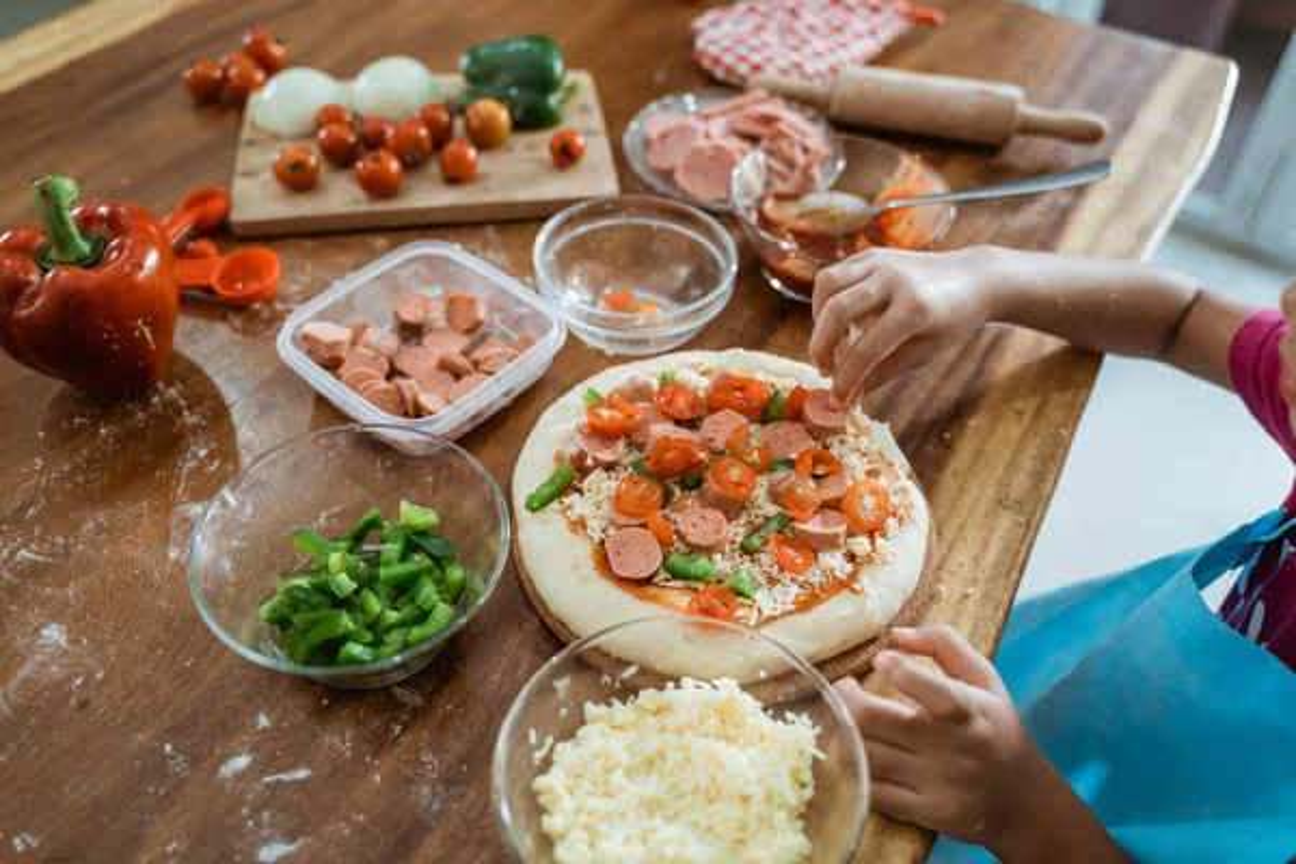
Out of the pizza dough and the silver spoon, the one further from the camera is the silver spoon.
The small glass bowl at column 331, row 510 lies at roughly 90.5 cm from the camera.
The vector from the pizza dough at column 616, row 605 to the unbaked pizza at column 718, row 502 has a length of 9.0 cm.
Straight-line distance, the wooden rolling pin at column 934, row 106 to the small glass bowl at column 331, row 510: 57.3 cm.
Ranking the wooden rolling pin and the unbaked pizza by depth, the farther comes out as the wooden rolling pin.
